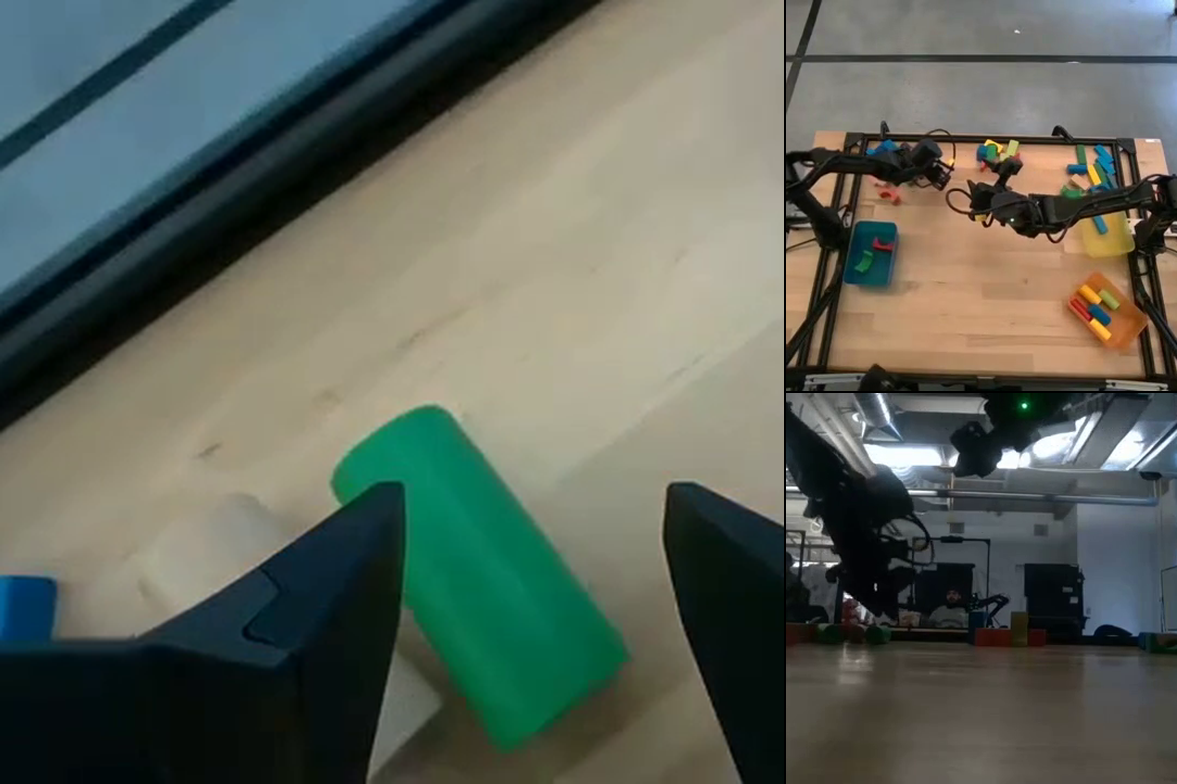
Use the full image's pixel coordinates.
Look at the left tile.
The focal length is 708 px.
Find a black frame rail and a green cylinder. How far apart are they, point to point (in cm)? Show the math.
Black frame rail: pixel (166, 219), depth ~ 17.5 cm
Green cylinder: pixel (477, 575), depth ~ 12.6 cm
Gap in the image plane ~ 10.8 cm
Depth gap = 17.5 - 12.6 = 4.9 cm
Distance = sqrt(gap in the image plane**2 + depth gap**2) = sqrt(10.8**2 + 4.9**2) = 11.9 cm
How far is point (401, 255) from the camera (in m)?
0.179
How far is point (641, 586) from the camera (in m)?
0.145
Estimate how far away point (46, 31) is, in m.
1.488
